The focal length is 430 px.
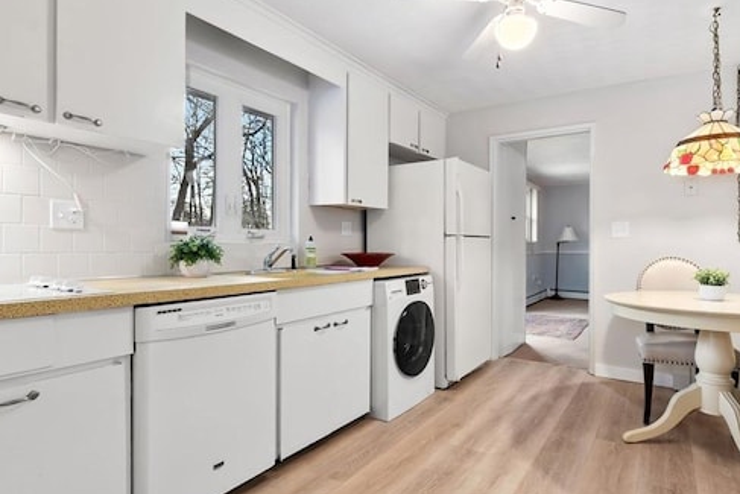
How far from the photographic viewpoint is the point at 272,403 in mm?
1917

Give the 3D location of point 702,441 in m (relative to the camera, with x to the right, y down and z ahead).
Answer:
(1.77, 1.03, 2.17)

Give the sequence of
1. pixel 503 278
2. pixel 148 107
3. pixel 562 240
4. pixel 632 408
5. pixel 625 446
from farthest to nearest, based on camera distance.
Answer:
pixel 562 240, pixel 503 278, pixel 632 408, pixel 625 446, pixel 148 107

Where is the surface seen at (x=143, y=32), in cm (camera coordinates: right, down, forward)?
(-88, -84, 175)

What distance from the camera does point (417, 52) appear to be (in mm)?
2782

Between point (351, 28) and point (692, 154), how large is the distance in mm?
1975

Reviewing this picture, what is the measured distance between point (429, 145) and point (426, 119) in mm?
226

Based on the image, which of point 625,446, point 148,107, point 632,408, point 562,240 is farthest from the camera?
point 562,240

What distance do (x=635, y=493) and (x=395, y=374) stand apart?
1318mm

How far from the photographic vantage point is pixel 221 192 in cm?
249

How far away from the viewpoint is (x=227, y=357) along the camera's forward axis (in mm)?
1718

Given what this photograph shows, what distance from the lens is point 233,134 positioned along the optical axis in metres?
2.56

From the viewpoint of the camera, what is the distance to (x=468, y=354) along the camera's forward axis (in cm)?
329

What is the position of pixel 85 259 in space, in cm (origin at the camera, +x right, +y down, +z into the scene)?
(-116, 5, 186)

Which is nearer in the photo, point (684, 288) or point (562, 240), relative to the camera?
point (684, 288)

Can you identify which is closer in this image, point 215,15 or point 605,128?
point 215,15

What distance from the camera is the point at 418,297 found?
284 centimetres

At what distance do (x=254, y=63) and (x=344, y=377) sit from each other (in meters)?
1.91

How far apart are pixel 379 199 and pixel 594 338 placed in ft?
6.71

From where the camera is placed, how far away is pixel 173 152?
224 centimetres

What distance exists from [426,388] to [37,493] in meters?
2.14

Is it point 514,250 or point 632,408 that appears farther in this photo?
point 514,250

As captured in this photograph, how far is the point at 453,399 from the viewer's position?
291 cm
